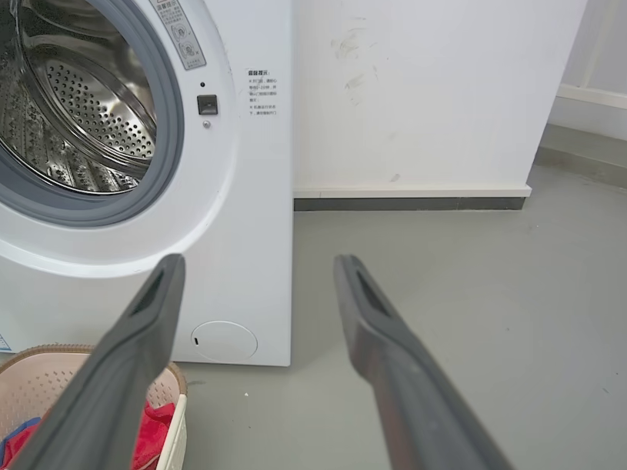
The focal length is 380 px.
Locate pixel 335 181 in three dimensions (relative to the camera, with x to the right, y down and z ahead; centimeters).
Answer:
(5.6, -15.4, 114.1)

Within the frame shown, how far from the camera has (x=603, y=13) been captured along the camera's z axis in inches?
51.99

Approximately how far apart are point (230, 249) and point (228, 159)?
0.128 m

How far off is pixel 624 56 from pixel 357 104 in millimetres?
964

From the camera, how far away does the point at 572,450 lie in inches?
24.72

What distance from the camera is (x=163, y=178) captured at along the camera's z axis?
47.6 centimetres

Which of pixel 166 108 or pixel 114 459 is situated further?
pixel 166 108

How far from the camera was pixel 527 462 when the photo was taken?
1.977 feet

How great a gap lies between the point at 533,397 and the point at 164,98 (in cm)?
75.1

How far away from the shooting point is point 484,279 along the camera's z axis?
37.51 inches

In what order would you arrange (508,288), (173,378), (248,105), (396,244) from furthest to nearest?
(396,244) → (508,288) → (173,378) → (248,105)

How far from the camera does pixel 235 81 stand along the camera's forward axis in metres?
0.398

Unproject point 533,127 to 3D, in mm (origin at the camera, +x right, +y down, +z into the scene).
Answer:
(559, -277, 1082)

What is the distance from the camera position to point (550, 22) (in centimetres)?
94.3

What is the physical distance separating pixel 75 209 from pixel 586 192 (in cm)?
143.4

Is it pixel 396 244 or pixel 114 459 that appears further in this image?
pixel 396 244

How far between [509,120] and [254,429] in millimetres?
966

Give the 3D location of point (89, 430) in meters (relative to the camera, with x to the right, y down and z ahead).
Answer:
(-0.038, 0.034, 0.059)

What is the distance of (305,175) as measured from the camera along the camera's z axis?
3.644ft

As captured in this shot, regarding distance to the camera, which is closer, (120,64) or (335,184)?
(120,64)

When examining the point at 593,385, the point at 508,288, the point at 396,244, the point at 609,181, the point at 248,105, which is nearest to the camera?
the point at 248,105

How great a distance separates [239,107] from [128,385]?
0.384 metres

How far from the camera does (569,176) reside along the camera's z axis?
1.406 meters
